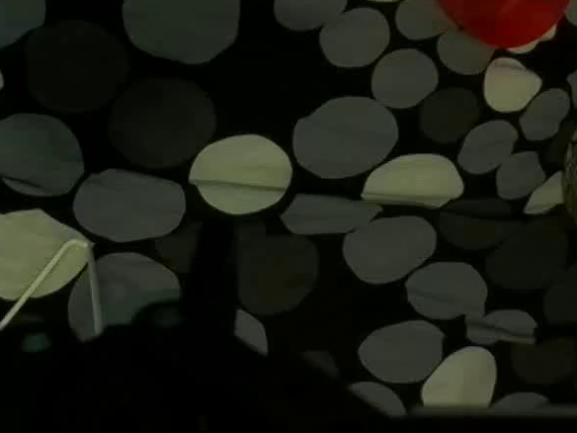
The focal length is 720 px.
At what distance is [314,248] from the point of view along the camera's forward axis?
0.641m

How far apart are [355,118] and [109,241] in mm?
230

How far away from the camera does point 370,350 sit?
695mm

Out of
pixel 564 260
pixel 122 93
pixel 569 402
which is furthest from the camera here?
pixel 569 402

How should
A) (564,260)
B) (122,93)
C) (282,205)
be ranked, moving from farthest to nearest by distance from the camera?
(564,260) → (282,205) → (122,93)

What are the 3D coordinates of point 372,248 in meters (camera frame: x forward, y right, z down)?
(0.652, 0.076, 0.028)

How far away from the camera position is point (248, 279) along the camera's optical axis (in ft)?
2.092

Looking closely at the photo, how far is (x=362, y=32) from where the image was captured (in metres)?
0.571

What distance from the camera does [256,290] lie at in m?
0.642

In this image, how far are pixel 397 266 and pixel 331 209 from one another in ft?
0.294

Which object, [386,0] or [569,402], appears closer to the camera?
[386,0]

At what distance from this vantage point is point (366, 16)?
1.855 ft

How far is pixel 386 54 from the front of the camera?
0.583 metres

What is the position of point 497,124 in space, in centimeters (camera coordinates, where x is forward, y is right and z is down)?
(62.9, 18.3, -8.1)

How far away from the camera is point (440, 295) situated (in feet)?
2.249

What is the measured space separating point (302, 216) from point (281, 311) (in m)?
0.094

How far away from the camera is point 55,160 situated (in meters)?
0.576

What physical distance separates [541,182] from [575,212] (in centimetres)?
4.1

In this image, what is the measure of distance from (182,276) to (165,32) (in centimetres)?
20.7

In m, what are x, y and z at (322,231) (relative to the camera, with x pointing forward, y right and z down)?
(0.636, 0.030, 0.013)

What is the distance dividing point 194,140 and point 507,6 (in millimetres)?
281

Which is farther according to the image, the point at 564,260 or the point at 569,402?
the point at 569,402

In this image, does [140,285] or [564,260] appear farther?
[564,260]
